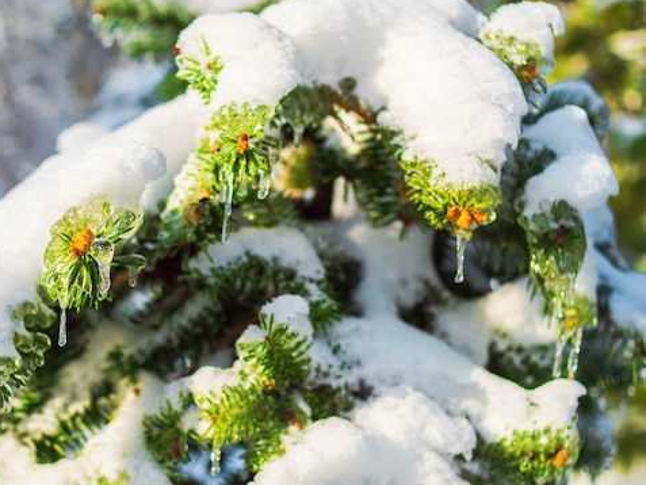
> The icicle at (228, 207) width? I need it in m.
0.006m.
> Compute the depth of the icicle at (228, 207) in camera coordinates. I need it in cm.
74.6cm.
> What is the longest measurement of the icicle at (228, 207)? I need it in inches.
1.6in.
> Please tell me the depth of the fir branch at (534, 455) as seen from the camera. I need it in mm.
790mm.
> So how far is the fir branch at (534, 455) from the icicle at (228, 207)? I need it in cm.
27.9cm.
